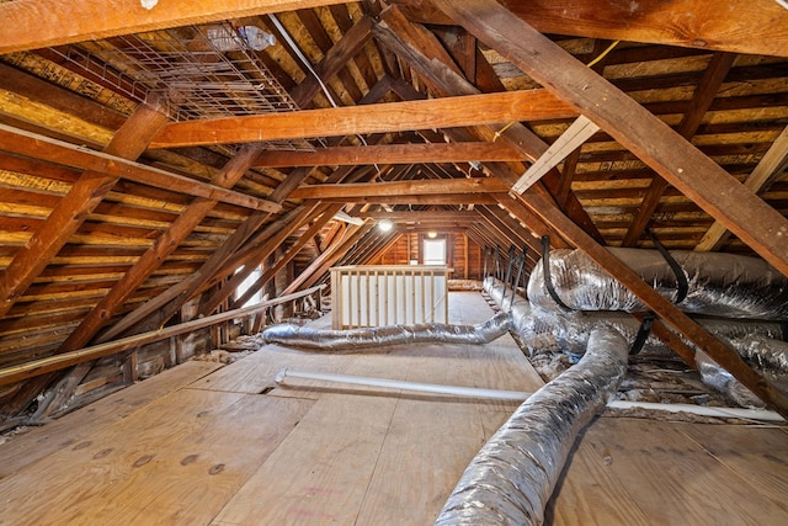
From where the picture was taken, the wire mesh panel at pixel [191, 72] is about 1.98m away.
Point [463, 83] has a depth from the camera of 2.18m.
In camera coordinates, the metal pipe at pixel [404, 386] has a depth of 2.77m.
The distance between the lens and the bare wood plank at pixel [369, 120] is 2.14m.
